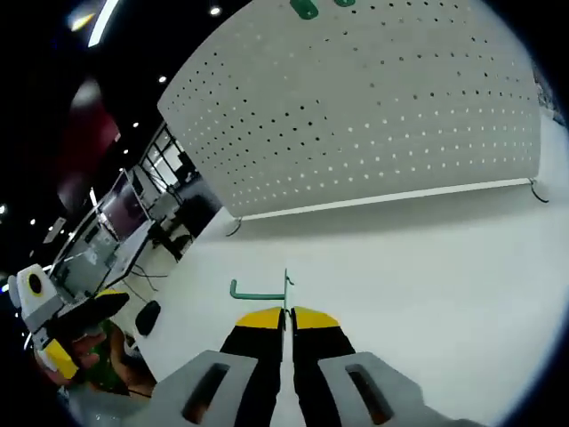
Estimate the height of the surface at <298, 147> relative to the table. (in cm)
12.5 centimeters

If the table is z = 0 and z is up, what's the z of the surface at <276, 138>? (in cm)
15.2 centimeters

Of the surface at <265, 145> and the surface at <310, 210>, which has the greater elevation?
the surface at <265, 145>

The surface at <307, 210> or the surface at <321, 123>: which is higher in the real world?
the surface at <321, 123>

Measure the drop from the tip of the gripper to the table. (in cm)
8.1 centimeters

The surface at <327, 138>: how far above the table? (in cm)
12.4 centimeters

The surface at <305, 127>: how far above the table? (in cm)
15.1 centimeters

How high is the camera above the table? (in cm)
19.2 centimeters

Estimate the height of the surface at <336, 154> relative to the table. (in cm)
9.7 centimeters

